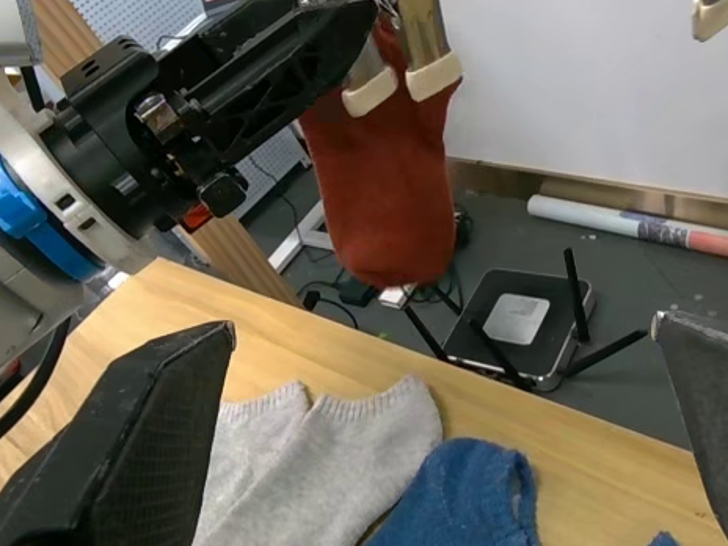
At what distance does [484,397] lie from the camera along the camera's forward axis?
0.350 metres

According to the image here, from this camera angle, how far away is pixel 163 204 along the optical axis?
7.87 inches

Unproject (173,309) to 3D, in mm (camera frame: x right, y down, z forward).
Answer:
(-172, 34, 568)

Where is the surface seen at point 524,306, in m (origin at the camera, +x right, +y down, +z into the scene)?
(0.299, 0.063, 1.126)

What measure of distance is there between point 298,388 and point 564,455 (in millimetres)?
174

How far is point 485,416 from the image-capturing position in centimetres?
34.1

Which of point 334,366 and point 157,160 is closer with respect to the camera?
point 157,160

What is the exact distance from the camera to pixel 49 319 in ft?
0.686

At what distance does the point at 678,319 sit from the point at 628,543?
0.692 ft

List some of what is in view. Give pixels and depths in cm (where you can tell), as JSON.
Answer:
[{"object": "small black router", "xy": [518, 323], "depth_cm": 110.6}, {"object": "rolled paper tube", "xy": [692, 237], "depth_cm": 110.5}, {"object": "rust red sock", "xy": [383, 165]}]

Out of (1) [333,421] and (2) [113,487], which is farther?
(1) [333,421]

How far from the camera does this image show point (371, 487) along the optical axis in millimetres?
327

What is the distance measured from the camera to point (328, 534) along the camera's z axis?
318 millimetres

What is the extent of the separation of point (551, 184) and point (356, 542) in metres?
1.136

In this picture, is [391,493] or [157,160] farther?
[391,493]

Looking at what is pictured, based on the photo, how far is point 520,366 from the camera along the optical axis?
105.4cm

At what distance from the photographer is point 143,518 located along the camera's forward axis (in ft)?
0.230

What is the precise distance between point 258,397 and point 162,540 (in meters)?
0.355
